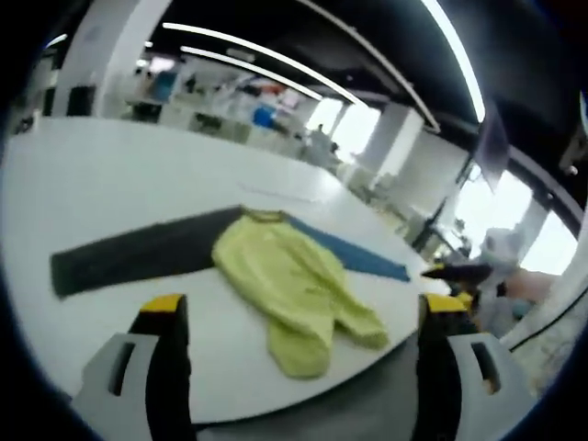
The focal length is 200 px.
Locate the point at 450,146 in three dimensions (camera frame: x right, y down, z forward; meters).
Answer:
(3.610, -1.674, 3.515)

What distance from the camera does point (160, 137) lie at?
2.131ft

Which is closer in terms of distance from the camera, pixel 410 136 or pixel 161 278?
pixel 161 278

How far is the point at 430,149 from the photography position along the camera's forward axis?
12.900 ft

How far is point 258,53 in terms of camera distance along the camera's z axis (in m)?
4.243

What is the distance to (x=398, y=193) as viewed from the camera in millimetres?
4471

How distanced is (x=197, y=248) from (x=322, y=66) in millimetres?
5087

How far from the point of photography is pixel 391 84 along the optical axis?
3038mm

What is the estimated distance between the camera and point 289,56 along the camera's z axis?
374.2cm

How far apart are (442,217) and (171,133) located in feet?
4.808

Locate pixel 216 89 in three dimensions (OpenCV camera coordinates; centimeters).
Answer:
(-266.4, -392.4, 475.1)

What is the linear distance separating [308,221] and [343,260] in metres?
0.170

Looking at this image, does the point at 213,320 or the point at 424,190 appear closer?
the point at 213,320

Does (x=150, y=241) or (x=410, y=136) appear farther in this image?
(x=410, y=136)

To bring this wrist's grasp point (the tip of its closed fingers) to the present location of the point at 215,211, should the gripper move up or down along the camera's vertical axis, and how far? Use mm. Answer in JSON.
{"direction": "up", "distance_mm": 59}

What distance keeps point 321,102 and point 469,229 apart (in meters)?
5.542

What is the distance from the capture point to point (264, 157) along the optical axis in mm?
1007

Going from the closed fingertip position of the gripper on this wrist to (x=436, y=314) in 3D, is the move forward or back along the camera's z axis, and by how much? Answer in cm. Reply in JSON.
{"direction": "back", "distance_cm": 5.7}

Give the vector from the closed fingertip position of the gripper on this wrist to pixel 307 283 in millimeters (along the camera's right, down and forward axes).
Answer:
(13, 82, 242)

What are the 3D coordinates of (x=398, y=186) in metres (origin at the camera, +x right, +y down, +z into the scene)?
(2.441, -0.748, 4.504)

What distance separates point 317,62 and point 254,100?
2766mm

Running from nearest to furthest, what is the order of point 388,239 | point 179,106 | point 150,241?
point 150,241 → point 388,239 → point 179,106

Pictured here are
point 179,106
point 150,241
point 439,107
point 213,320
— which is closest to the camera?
point 213,320

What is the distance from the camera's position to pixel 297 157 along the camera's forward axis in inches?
107.04

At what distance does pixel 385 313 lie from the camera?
37.5cm

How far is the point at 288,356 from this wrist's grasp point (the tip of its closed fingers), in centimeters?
17.0
